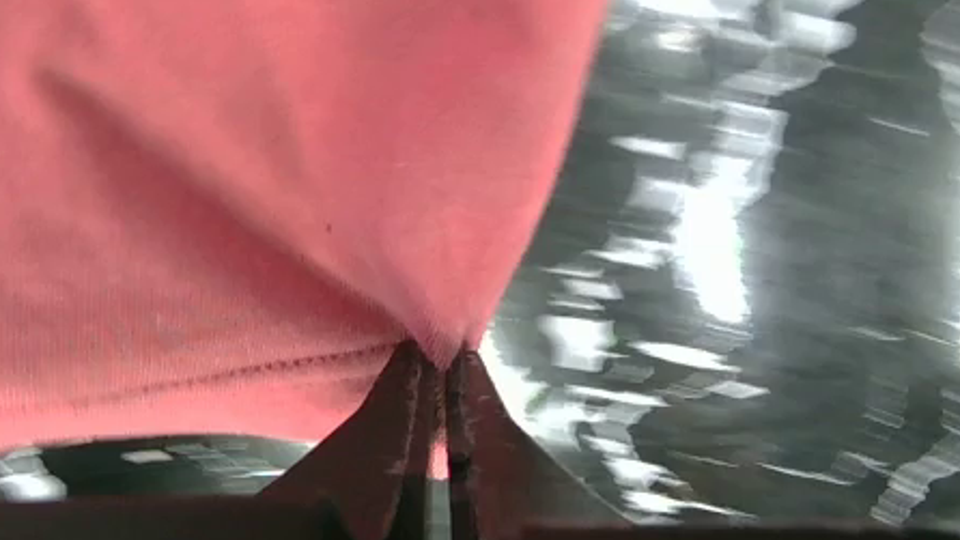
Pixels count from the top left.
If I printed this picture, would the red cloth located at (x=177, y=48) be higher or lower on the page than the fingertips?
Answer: Higher.
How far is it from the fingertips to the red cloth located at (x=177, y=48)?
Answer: 7.0 centimeters.
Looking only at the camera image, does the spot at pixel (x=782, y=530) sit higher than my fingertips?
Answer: No.
